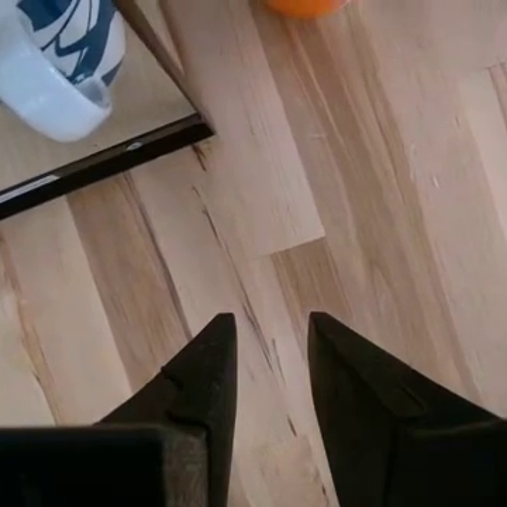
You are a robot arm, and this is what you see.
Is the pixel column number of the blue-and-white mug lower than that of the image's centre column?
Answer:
Yes
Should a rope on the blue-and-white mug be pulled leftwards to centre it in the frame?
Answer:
No
